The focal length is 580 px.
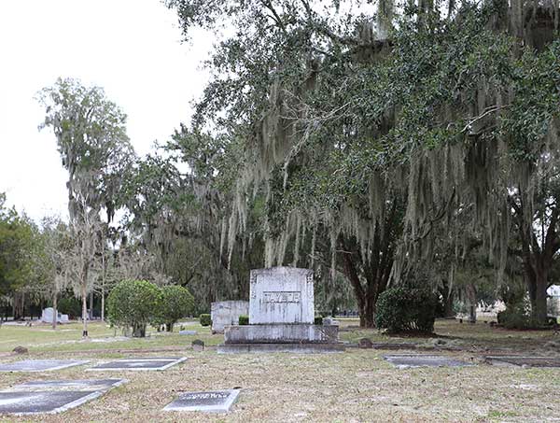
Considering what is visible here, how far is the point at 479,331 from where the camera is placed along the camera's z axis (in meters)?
21.1

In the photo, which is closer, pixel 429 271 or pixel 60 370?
pixel 60 370

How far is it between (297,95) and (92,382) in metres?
6.82

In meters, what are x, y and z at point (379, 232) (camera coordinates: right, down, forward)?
(3.06, 0.63, 17.88)

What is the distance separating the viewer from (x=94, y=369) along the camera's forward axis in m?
7.94

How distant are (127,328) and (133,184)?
559 centimetres

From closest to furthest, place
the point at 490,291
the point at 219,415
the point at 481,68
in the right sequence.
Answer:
the point at 219,415 → the point at 481,68 → the point at 490,291

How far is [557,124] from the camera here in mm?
8602

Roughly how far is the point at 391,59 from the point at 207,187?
520 inches

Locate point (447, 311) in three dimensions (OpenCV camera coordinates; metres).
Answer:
(11.05, 6.59, 38.31)

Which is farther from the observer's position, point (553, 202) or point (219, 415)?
point (553, 202)

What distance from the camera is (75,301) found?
4403cm

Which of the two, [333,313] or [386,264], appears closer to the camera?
[386,264]

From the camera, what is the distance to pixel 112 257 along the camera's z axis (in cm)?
3059

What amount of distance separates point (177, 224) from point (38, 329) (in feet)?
36.9

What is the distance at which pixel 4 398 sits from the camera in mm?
5379

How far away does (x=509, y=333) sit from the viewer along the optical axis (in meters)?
18.9

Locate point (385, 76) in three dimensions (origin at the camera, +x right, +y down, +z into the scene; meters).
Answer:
(1.55, -2.00, 8.60)

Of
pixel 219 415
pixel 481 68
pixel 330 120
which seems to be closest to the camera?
pixel 219 415

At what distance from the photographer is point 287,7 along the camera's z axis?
11.0m

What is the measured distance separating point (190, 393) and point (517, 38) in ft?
23.0

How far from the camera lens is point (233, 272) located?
25.5 m

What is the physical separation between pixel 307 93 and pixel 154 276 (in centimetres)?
1852
